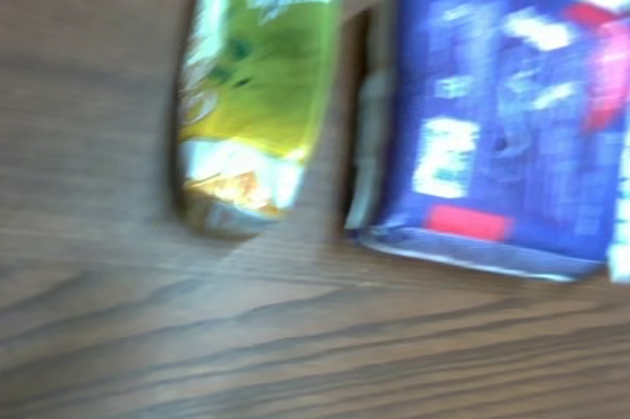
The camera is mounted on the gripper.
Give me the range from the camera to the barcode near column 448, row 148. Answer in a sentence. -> The barcode near column 448, row 148 is at a depth of 216 millimetres.
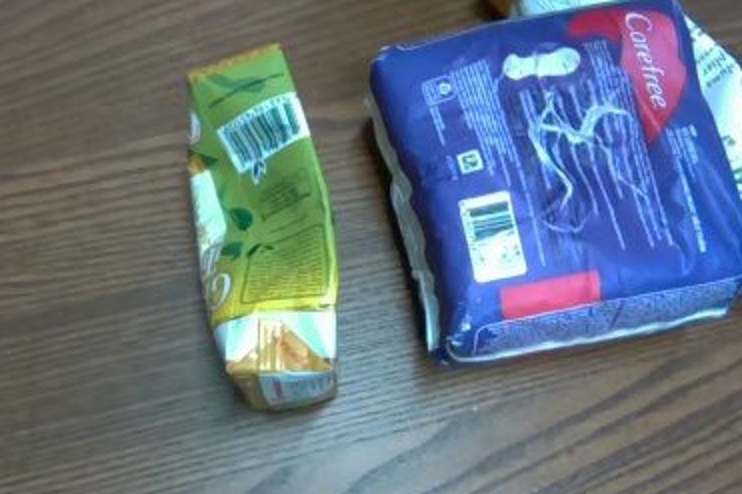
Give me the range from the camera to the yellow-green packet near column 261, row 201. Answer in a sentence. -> The yellow-green packet near column 261, row 201 is at a depth of 250 millimetres.
